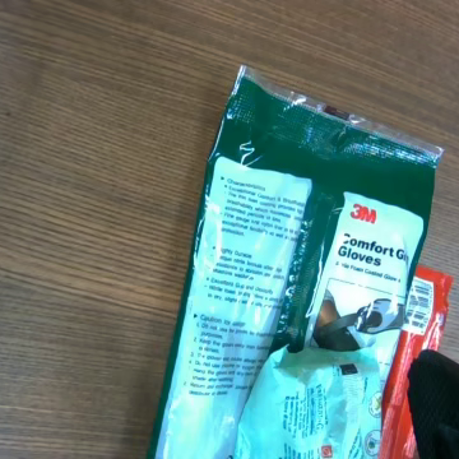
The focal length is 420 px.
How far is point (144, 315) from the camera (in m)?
0.205
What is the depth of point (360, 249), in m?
0.219
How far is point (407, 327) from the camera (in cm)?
23.4
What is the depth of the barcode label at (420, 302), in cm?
24.4
